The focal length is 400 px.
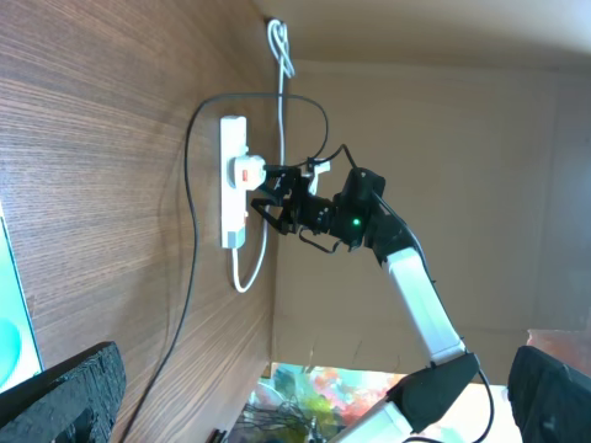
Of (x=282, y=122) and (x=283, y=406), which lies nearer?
(x=282, y=122)

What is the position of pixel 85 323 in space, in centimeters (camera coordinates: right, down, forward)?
(-17.3, 8.4, 34.1)

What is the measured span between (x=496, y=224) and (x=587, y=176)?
23.4cm

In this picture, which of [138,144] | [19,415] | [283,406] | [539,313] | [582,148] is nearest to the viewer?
[19,415]

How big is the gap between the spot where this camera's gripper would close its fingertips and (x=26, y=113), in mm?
269

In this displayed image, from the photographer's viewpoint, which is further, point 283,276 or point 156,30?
point 283,276

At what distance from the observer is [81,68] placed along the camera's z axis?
31.0 cm

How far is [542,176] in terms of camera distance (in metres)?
0.901

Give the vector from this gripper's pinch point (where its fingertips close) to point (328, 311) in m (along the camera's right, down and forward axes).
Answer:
(0.080, 0.202, 0.945)

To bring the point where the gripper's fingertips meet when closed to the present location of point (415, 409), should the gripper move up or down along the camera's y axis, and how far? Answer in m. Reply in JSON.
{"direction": "down", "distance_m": 0.219}

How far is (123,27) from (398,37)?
23.16 inches

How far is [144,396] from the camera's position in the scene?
44.5 cm

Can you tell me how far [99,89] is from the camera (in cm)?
33.1

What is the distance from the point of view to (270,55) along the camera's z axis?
0.797 m

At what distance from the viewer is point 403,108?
3.055ft

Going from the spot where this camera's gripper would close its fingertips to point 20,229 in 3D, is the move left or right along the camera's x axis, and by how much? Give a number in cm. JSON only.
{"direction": "left", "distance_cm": 18.4}

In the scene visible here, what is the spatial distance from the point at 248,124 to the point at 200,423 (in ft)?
1.594

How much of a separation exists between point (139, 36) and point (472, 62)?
2.482 ft

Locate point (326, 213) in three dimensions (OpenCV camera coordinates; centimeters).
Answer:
(5.3, -1.3, 65.9)

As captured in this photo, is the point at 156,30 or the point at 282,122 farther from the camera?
the point at 282,122

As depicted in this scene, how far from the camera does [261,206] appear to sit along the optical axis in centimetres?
74.4

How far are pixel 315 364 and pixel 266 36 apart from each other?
0.804 meters

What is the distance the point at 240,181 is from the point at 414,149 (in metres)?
0.505

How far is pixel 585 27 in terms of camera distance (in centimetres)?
67.2

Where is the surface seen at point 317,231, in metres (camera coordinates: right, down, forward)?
(0.037, 0.018, 0.672)

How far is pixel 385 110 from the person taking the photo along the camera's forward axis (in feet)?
3.078

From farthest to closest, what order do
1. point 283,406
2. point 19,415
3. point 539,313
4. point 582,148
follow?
point 283,406, point 539,313, point 582,148, point 19,415
